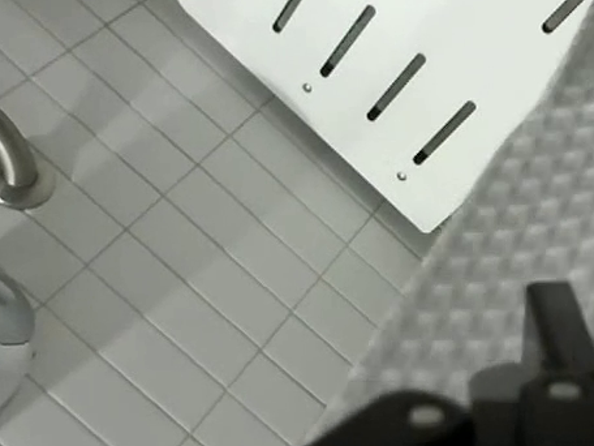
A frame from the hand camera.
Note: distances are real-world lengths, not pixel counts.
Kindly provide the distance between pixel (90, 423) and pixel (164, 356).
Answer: 0.123 m
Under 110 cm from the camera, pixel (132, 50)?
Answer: Nope
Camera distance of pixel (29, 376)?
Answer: 1.101 m
